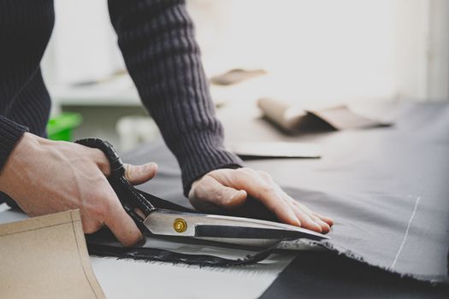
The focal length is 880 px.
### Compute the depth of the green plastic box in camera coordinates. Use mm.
1874

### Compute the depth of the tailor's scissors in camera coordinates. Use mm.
883

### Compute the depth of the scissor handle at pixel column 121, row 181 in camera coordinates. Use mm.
931

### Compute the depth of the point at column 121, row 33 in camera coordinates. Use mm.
1161

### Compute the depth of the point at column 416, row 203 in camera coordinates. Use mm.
977

